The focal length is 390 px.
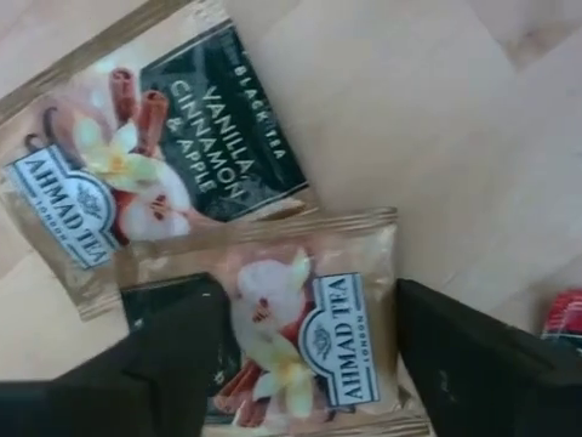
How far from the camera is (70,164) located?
89 mm

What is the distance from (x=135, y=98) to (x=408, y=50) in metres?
0.06

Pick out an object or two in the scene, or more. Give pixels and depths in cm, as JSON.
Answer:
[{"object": "vanilla-cinnamon-apple tea sachet", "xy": [302, 322], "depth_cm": 8.8}]

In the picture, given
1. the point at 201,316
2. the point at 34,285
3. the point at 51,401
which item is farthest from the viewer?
the point at 34,285

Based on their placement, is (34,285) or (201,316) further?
(34,285)

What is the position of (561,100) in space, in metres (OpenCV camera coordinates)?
(0.057, -0.025, 0.085)

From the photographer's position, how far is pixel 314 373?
9.0cm

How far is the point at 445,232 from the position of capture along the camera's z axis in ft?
0.30

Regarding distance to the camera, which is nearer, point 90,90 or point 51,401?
point 51,401

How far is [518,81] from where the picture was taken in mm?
85

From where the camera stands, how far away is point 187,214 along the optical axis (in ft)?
0.29

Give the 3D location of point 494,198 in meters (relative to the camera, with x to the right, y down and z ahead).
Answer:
(0.045, -0.004, 0.090)

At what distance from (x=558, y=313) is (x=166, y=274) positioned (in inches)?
3.64

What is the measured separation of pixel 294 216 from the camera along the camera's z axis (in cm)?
9.0

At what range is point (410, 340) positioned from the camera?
0.10 metres

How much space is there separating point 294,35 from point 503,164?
0.05 meters

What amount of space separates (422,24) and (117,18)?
67 mm

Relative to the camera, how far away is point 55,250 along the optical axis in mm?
96
